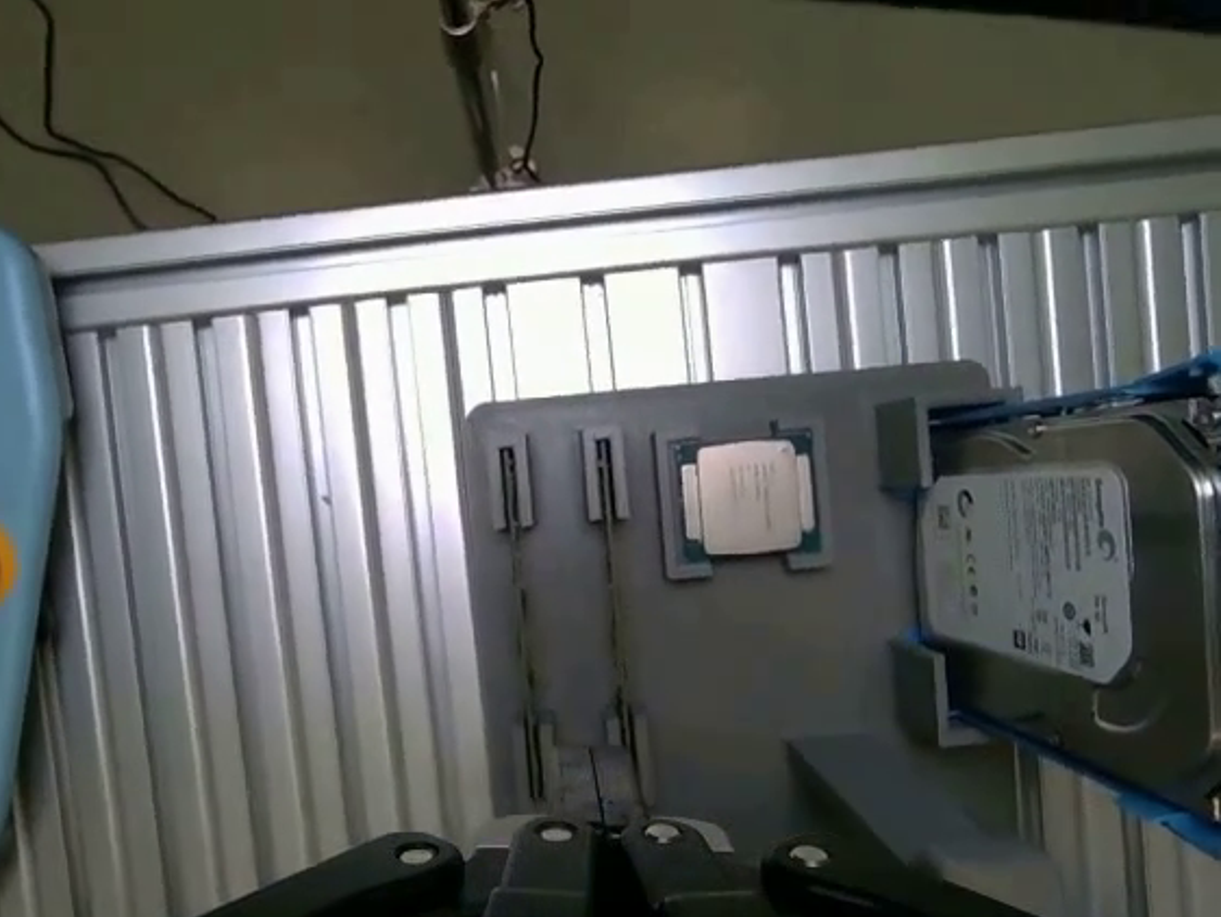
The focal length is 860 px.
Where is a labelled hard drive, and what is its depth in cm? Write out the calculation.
Position in the image: (1070, 587)
Opposite edges: (1068, 416), (1068, 755)
Size in the image = 755 - 416 = 339 px
Real size ≈ 9.9 cm
Distance = focal length · real size / size in the image = 860 · 9.9 / 339 = 25.1 cm
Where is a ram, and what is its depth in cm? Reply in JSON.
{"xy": [615, 629], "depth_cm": 33.8}
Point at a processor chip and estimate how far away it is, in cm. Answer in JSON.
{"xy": [744, 494], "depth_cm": 32.5}
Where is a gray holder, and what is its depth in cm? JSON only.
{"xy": [744, 674], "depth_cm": 34.1}
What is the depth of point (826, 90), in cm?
116.8
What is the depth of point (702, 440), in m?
0.33
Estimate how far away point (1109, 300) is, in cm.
34.2
